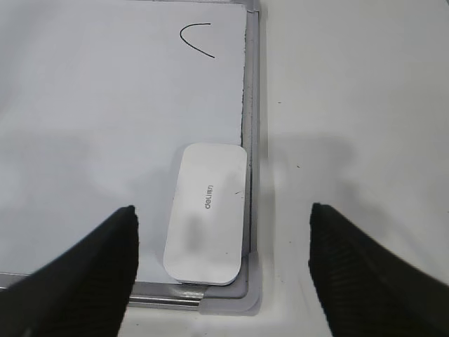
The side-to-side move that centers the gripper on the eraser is one centimetre to the left.
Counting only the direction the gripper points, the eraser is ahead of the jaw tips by fifteen centimetres.
